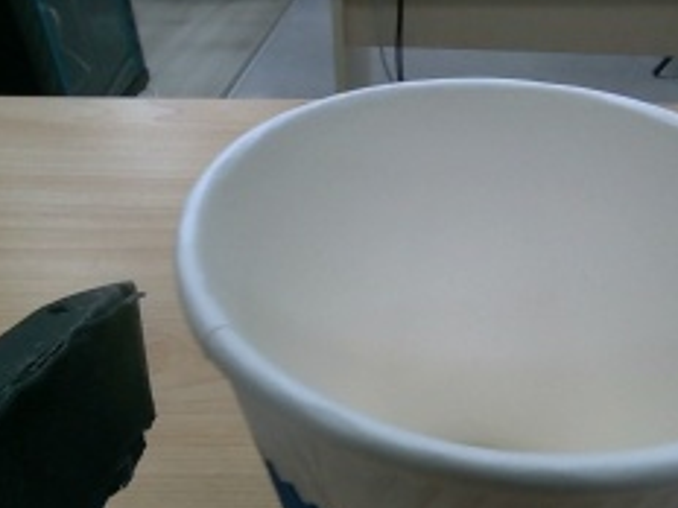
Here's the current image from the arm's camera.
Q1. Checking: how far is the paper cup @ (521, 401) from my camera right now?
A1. 126 millimetres

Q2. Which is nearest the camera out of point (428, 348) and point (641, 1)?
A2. point (428, 348)

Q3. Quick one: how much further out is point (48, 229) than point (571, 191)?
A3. 139 millimetres

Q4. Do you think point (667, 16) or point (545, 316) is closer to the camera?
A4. point (545, 316)

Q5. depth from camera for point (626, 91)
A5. 2013 millimetres

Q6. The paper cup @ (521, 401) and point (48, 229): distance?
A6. 192 millimetres

